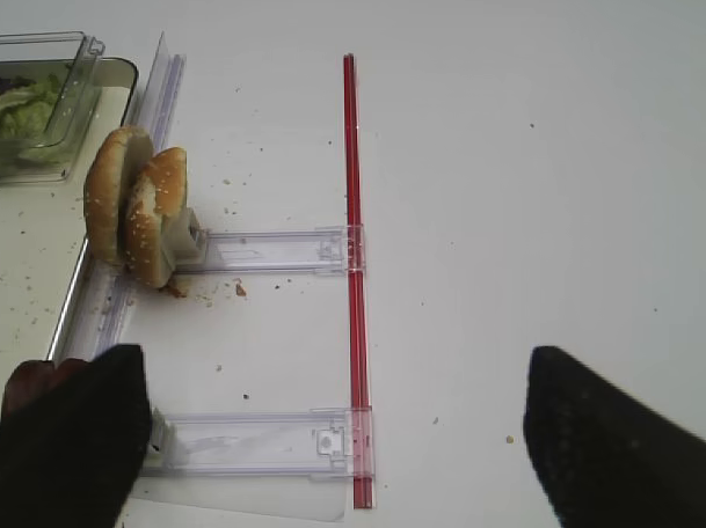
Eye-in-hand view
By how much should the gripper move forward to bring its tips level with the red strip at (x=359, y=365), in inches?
About 8.0in, forward only.
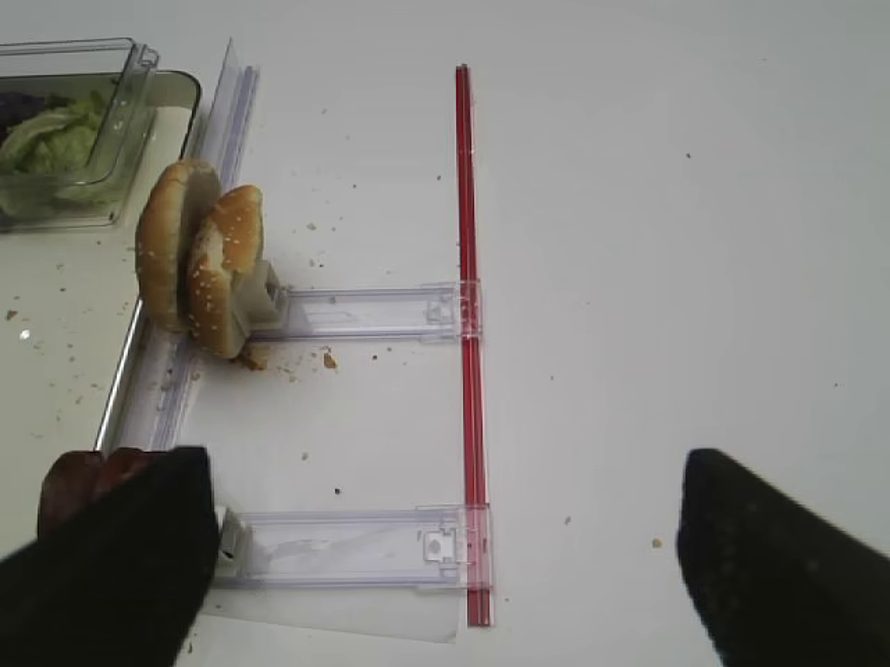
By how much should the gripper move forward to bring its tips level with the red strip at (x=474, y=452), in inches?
About 8.0in, forward only.
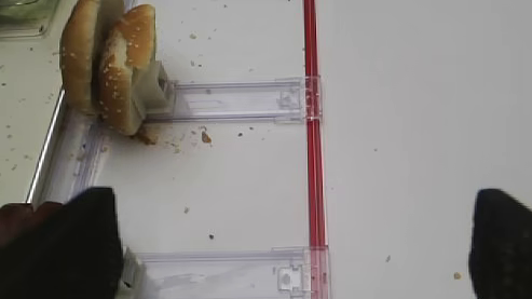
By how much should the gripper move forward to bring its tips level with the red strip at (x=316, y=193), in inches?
About 8.3in, forward only.
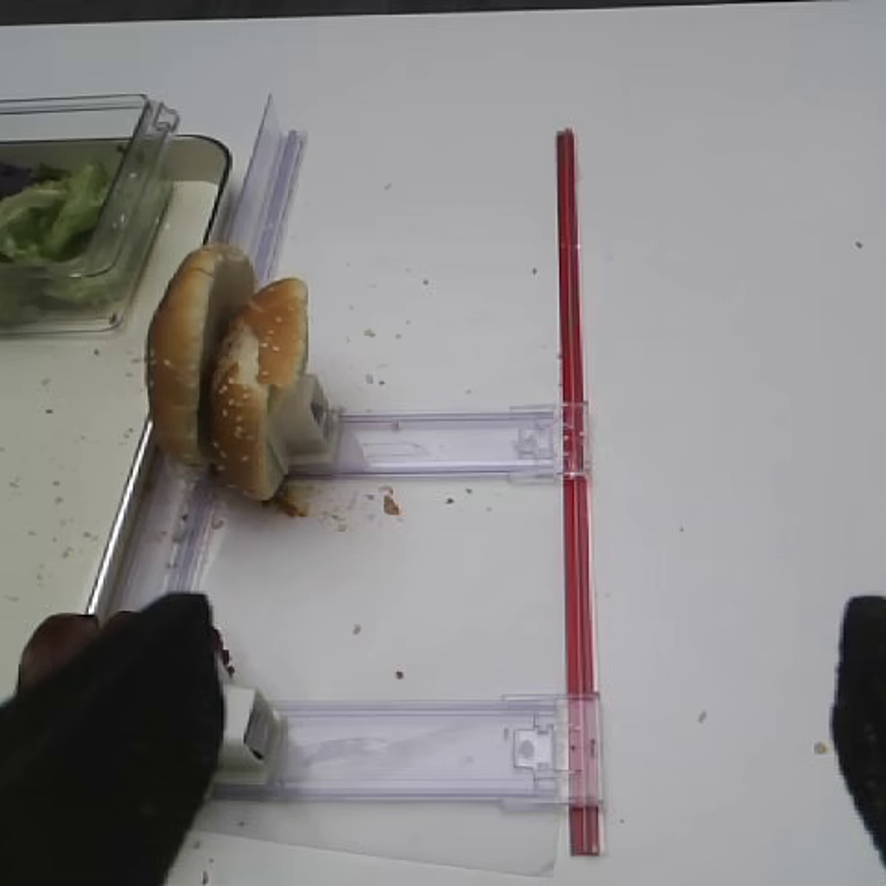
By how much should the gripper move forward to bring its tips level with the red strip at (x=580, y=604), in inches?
About 8.3in, forward only.
